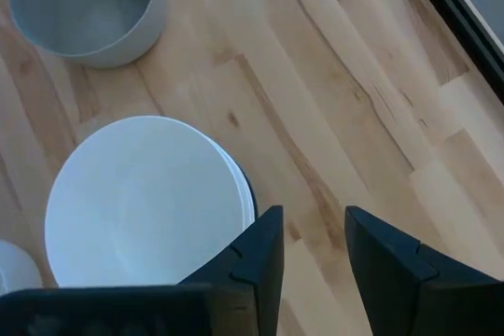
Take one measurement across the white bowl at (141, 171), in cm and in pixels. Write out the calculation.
True size ~ 14.7 cm
Edge pixels: (48, 202), (251, 198)
Apparent size = sqrt((251 - 48)**2 + (202 - 198)**2) = 203 px
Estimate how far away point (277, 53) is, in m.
0.366
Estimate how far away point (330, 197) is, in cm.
33.7
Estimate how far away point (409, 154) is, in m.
0.342
